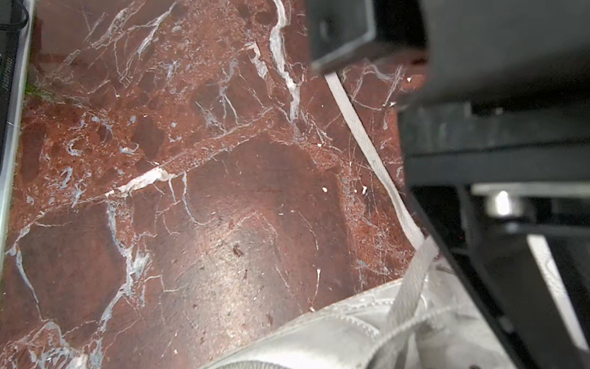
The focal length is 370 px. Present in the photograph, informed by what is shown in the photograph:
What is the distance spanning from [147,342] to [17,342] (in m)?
0.097

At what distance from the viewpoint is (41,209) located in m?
0.313

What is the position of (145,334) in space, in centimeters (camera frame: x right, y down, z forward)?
(-8.9, 8.7, 24.8)

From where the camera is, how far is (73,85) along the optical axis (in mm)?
352

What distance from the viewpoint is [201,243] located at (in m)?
0.256

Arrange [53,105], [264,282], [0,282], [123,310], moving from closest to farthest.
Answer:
[264,282] → [123,310] → [0,282] → [53,105]

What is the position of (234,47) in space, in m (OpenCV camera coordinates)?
(-0.045, -0.102, 0.308)

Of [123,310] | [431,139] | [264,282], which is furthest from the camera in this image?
[123,310]

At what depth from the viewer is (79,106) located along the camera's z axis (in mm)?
340

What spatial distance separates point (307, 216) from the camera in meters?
0.237

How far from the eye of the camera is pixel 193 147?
287 millimetres

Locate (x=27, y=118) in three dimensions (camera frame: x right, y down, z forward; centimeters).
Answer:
(-21.9, -5.2, 35.5)

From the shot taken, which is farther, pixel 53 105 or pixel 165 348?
pixel 53 105

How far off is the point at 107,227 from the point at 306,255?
14.9 cm

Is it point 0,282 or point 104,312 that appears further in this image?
point 0,282

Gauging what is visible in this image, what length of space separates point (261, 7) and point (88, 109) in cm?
16.1

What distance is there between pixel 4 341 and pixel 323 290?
21.8 centimetres

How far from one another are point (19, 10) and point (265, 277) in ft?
1.201

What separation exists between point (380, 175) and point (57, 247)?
9.17 inches

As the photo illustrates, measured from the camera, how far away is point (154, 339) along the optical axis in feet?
0.801

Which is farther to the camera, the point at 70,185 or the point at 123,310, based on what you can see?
the point at 70,185

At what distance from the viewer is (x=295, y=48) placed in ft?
0.945

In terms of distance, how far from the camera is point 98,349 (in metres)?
0.255
